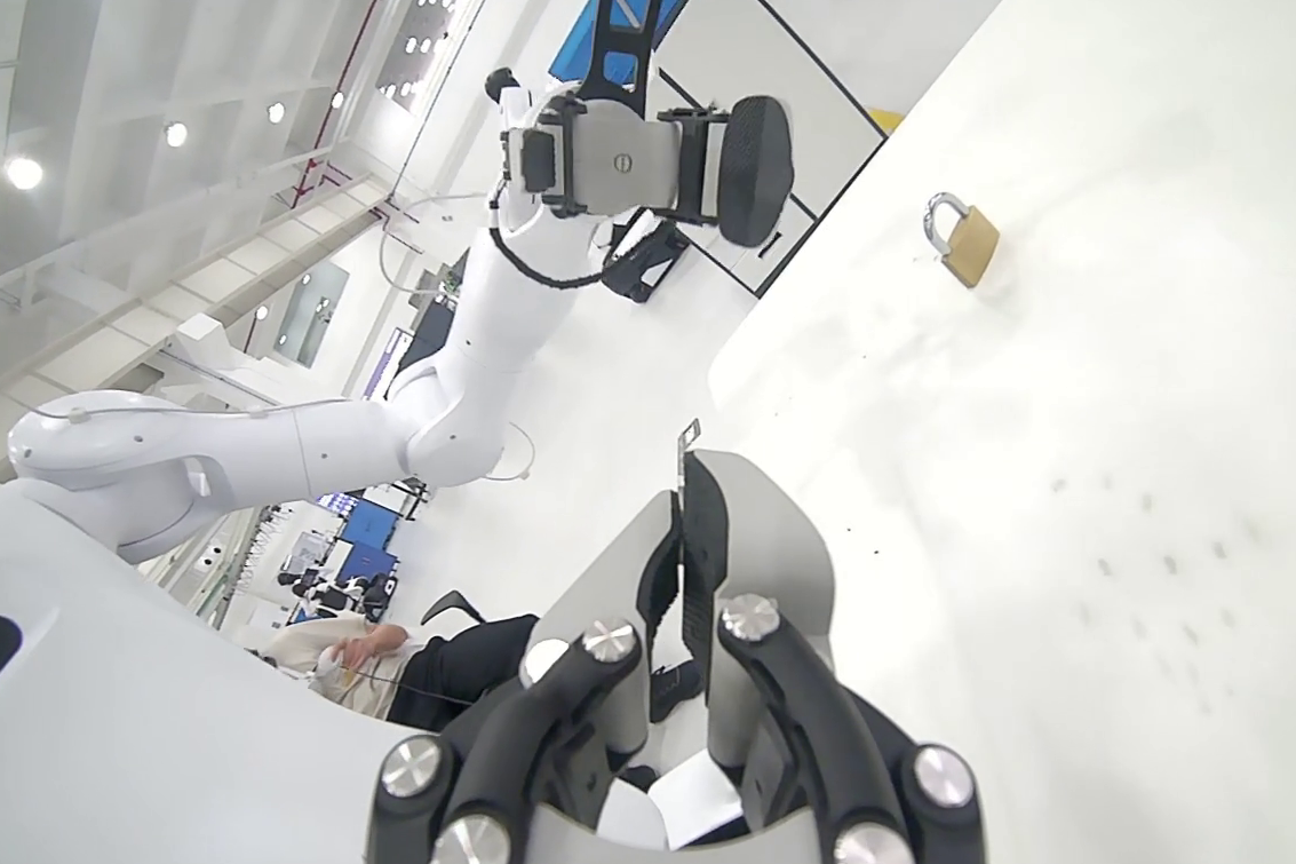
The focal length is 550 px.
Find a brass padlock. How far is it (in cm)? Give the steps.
Location: (964, 243)
Edge pixels: (938, 257), (982, 213)
Size in the image = sqrt((982 - 938)**2 + (257 - 213)**2) = 62 px
True size ~ 4.3 cm
Depth = focal length * true size / size in the image = 550 * 4.3 / 62 = 38.1 cm
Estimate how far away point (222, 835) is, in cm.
27.4
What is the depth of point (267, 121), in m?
4.477
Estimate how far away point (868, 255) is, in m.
0.512
